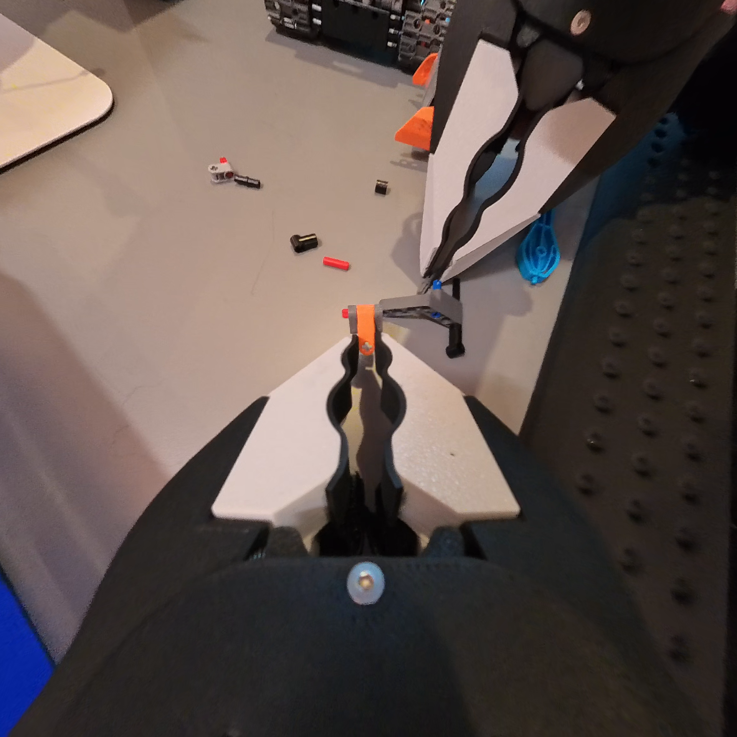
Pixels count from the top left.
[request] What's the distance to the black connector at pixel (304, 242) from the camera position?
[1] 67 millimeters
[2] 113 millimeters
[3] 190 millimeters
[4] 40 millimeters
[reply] 3
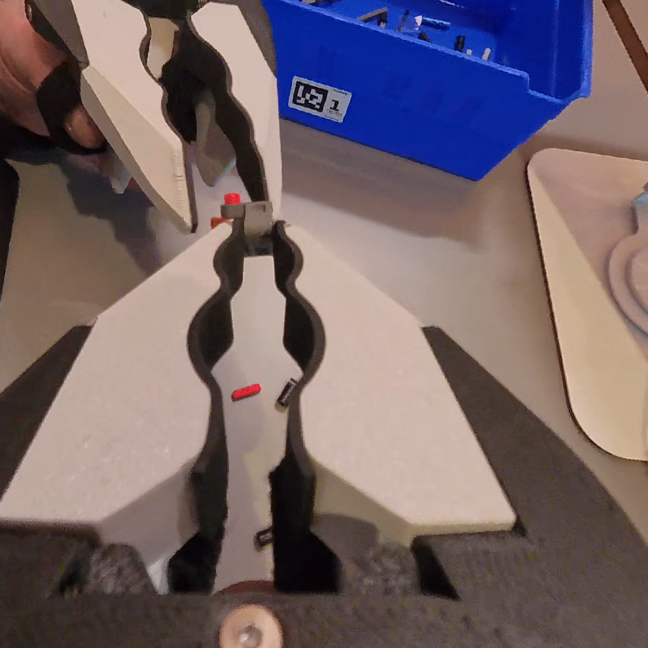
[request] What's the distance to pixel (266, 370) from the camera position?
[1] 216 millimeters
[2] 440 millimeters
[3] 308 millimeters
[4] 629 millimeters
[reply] 3
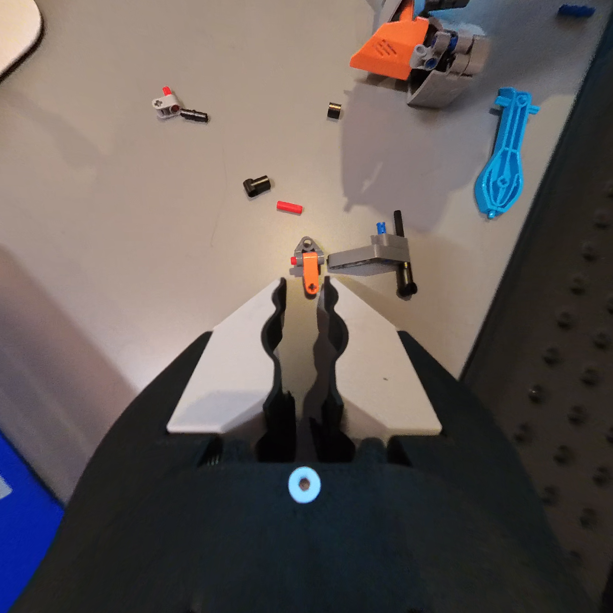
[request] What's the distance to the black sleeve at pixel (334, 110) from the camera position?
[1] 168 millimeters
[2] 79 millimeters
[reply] 1
